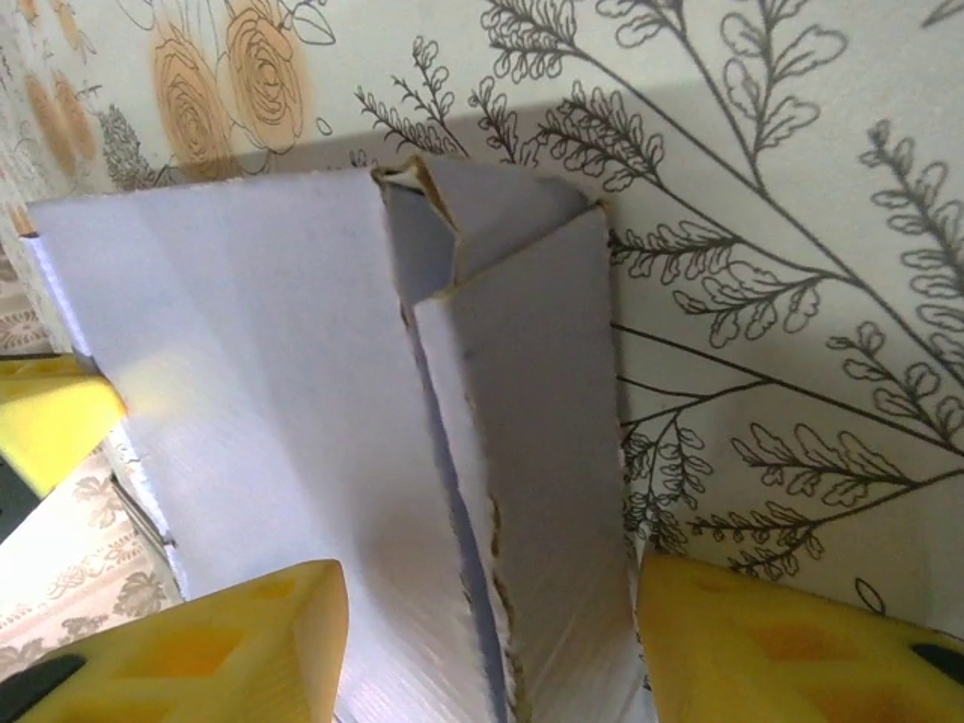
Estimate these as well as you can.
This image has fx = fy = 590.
Please say if the box near column 359, row 365 is on the left or right of the tool.
A) left B) right
Answer:
A) left
Estimate depth: the box near column 359, row 365.
A) 0.04 m B) 0.08 m
Answer:
B) 0.08 m
